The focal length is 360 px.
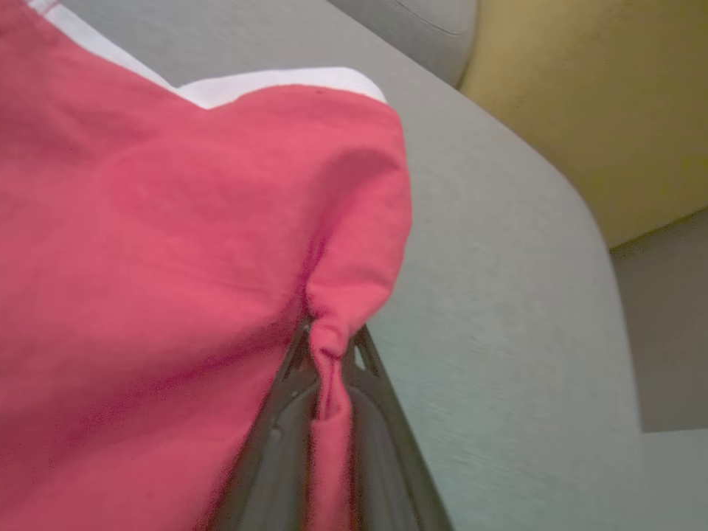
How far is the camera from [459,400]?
174 millimetres

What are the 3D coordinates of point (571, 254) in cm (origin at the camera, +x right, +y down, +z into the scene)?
(18.1, -0.8, 31.6)

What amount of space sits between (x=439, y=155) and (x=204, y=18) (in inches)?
6.39

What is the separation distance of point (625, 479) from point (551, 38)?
393mm

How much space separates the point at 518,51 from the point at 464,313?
1.163 feet

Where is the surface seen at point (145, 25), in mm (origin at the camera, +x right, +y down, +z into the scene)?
(-99, -114, 171)

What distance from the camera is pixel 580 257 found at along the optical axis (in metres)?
0.324

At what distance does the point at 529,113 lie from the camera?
1.368ft

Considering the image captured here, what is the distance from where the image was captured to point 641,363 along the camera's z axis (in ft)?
1.527

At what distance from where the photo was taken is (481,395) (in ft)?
0.600

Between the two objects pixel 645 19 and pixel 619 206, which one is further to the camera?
pixel 619 206

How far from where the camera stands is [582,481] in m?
0.202

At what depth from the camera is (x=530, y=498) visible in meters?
0.174

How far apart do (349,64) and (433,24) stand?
0.889 feet

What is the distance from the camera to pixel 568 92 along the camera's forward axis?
0.389m

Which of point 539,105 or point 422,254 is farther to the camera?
point 539,105

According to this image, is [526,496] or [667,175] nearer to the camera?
[526,496]
